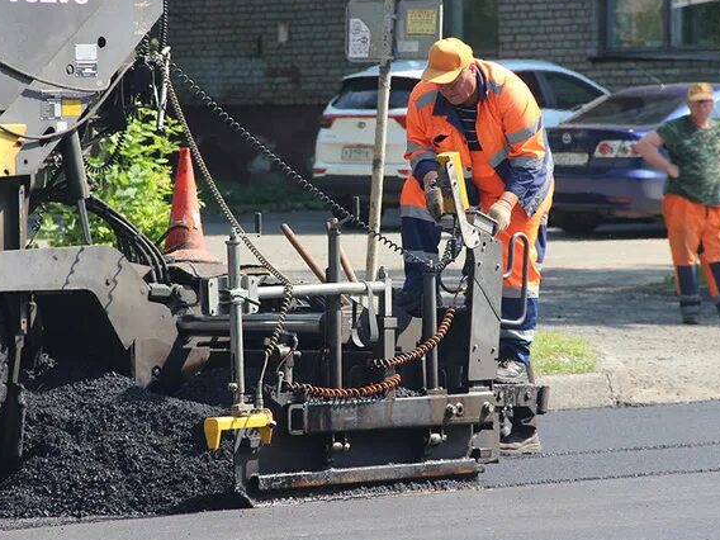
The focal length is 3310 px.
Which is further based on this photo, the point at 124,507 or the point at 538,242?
the point at 538,242

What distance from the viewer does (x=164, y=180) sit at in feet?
68.6

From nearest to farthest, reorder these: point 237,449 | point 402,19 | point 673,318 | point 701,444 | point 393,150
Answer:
point 237,449 < point 701,444 < point 402,19 < point 673,318 < point 393,150

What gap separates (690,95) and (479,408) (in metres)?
9.91

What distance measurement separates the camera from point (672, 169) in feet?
72.2

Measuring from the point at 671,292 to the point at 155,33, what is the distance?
11.2 metres

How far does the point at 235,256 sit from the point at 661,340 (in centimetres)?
855

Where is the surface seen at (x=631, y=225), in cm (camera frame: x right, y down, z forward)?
(284, -47, 3462)

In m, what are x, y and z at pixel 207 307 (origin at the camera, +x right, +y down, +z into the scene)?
(-0.55, 0.13, 11.90)

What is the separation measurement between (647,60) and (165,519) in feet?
96.0

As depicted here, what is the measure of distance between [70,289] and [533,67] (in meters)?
24.1

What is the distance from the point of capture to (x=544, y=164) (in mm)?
14434

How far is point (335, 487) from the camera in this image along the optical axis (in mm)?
12154

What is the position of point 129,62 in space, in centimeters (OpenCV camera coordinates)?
(-86, -77, 1237)

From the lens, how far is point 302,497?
39.6ft

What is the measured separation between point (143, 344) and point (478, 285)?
1.33 m

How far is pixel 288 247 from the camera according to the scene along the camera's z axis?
2804 centimetres

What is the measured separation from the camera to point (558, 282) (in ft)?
82.4

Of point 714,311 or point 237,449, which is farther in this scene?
point 714,311

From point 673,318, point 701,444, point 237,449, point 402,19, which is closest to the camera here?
point 237,449

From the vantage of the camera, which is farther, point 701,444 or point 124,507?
point 701,444

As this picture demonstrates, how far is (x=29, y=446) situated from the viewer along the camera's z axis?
12081 mm

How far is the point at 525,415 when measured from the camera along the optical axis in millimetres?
13761
